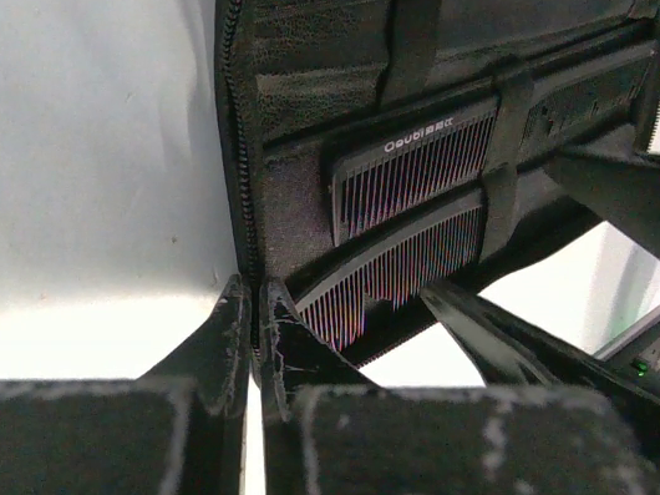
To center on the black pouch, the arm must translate right.
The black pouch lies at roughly 152mm from the camera.
